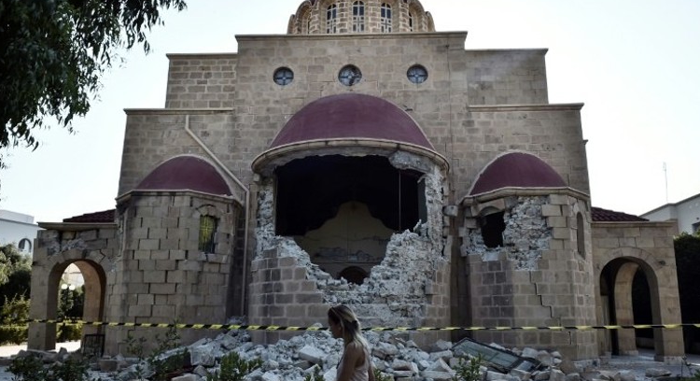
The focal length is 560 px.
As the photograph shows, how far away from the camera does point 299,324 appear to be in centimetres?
1144

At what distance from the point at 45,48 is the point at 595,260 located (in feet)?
44.3

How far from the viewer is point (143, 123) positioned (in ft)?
53.2

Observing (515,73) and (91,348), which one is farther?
(515,73)

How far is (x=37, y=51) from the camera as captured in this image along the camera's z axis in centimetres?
614

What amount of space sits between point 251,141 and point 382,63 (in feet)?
14.5

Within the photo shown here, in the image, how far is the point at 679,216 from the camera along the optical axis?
31.3m

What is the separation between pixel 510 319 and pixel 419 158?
4092 millimetres

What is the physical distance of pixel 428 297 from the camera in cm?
1226

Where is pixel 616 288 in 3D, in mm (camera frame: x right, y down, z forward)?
(8347, 3054, 17452)

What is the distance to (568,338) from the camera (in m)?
12.1

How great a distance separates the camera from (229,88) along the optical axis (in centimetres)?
1689

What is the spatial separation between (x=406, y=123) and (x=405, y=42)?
12.7 feet

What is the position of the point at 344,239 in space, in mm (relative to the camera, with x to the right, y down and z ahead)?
(-155, 1492, 17090)

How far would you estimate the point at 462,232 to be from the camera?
13914mm

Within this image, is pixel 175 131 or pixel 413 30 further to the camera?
pixel 413 30

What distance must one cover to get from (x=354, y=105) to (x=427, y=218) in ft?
10.7

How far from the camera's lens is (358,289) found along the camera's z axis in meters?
11.7

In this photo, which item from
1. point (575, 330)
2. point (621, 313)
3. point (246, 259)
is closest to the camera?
point (575, 330)

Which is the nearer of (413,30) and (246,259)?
(246,259)

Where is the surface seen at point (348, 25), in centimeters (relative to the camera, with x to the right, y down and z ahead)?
(-6, -689, 2339)

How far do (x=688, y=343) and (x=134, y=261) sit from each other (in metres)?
18.6

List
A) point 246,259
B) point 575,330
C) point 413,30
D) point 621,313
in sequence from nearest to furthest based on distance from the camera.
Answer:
point 575,330 → point 246,259 → point 621,313 → point 413,30
